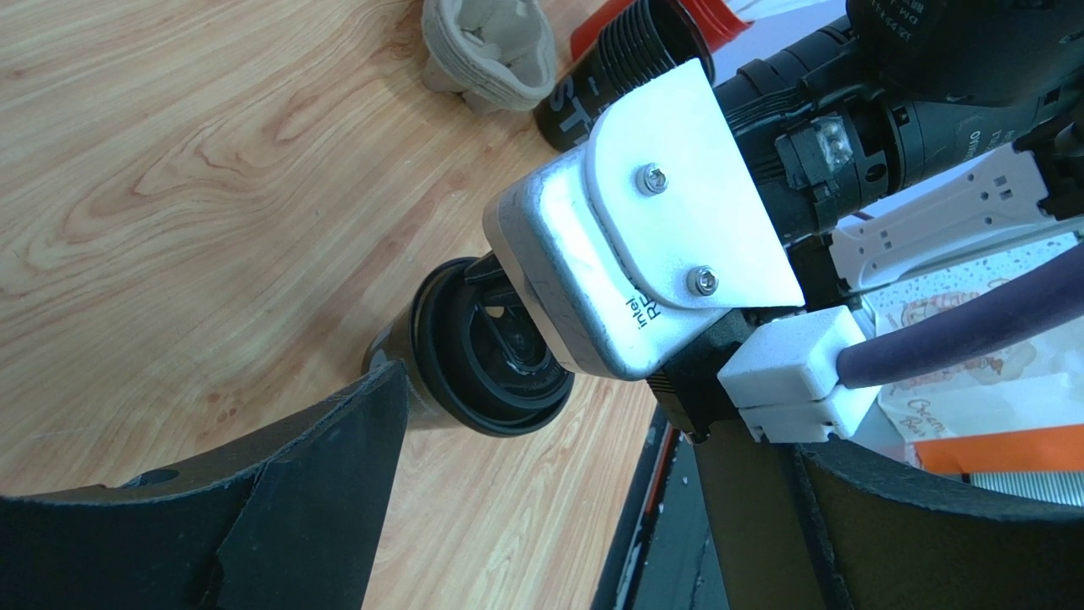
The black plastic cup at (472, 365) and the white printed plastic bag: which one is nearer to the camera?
the black plastic cup
